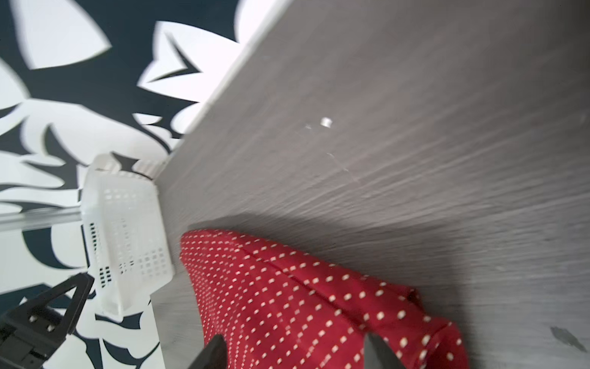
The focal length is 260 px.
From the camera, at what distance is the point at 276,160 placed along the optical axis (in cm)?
25.8

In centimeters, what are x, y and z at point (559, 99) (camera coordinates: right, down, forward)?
(11.8, -3.5, 11.5)

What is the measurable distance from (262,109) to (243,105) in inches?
1.38

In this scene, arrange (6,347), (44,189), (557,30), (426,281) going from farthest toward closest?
(44,189) → (6,347) → (426,281) → (557,30)

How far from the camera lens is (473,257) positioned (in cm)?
14.1

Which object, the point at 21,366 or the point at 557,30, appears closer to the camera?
the point at 557,30

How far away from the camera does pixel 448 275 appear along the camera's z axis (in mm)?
151

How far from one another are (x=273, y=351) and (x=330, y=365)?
0.070 meters

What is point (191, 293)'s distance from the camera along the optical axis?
46.0 cm

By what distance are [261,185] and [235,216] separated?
6.9 centimetres

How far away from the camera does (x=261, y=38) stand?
26.2cm

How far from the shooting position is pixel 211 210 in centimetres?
37.2

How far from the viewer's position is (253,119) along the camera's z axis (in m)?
0.281

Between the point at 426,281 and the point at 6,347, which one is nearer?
the point at 426,281

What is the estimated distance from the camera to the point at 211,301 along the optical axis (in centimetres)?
32.7

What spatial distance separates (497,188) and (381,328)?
0.096 meters

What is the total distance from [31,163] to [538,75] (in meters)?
0.641

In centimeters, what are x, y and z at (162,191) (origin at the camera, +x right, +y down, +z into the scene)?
(-26.5, 1.4, 51.5)

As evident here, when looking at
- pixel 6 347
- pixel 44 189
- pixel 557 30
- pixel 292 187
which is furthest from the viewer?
pixel 44 189

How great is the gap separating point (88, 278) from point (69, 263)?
0.438 m

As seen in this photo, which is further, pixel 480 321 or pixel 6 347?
pixel 6 347

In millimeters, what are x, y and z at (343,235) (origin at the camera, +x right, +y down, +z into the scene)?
(39, 40, 206)

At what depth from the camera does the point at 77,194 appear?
0.608 m
